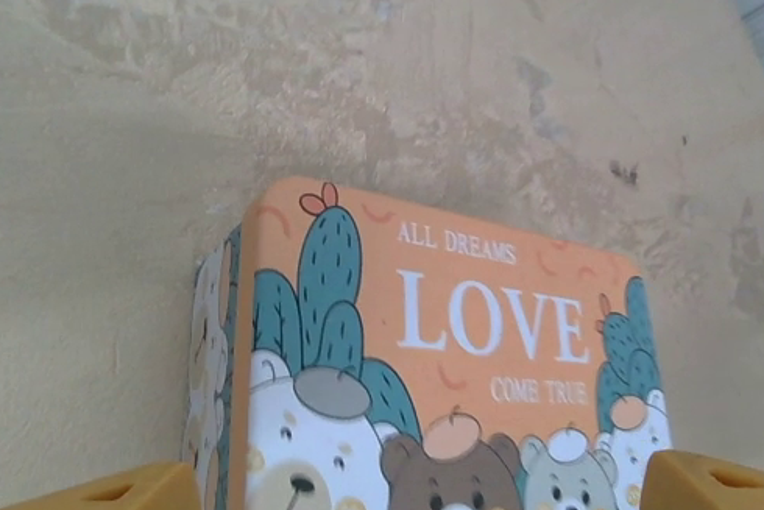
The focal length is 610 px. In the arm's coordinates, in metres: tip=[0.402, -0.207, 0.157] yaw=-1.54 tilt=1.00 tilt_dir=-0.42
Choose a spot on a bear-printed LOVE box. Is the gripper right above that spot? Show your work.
Bear-printed LOVE box: pixel (427, 425)
Where the gripper would land: (254, 495)
Error right in the picture ≈ 0.052 m
Error up in the picture ≈ 0.021 m
Picture right, in the arm's axes = (cos(yaw), sin(yaw)) = (cos(-1.54), sin(-1.54)) = (0.031, -1.000)
Picture up, in the arm's axes = (-sin(yaw), cos(yaw)) = (1.000, 0.031)
Move = error right × picture right + error up × picture up = 0.052 × (0.031, -1.000) + 0.021 × (1.000, 0.031) = (0.023, -0.051) m
New position = tip + move = (0.402, -0.207) + (0.023, -0.051) = (0.425, -0.258) m
Length of the move = √(0.023² + (-0.051)²) = 0.056 m
Lined up (within 0.02 m)? 0.056 ≥ 0.02, so no
